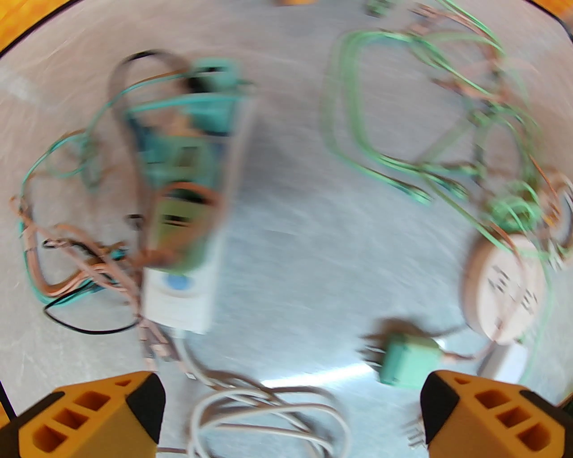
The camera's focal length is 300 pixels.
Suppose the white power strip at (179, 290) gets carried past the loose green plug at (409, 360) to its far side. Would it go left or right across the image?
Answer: right
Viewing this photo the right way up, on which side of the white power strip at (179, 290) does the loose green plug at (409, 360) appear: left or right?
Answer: right
